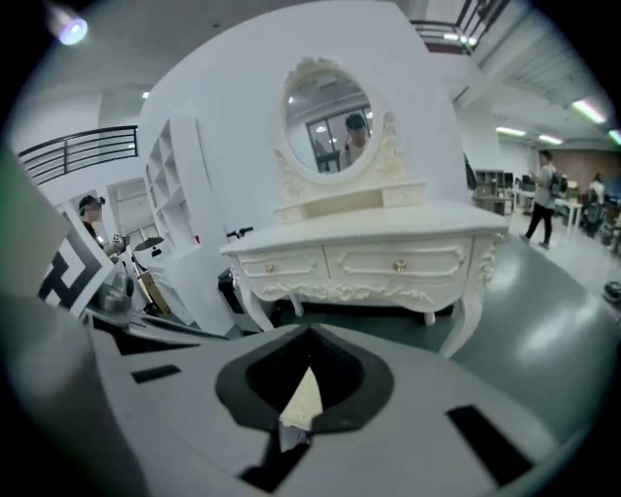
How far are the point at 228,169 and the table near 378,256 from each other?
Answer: 1.020 meters.
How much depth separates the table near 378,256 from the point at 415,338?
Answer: 0.375 meters.
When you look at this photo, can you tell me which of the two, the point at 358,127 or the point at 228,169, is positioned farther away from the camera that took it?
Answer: The point at 228,169.
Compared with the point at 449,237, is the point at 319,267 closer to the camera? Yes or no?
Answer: No.
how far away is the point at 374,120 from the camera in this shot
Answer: 0.476 meters.
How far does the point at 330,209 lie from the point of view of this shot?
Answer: 0.643 meters.
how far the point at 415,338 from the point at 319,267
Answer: 0.818 meters.
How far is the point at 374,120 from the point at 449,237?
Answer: 0.574 meters.
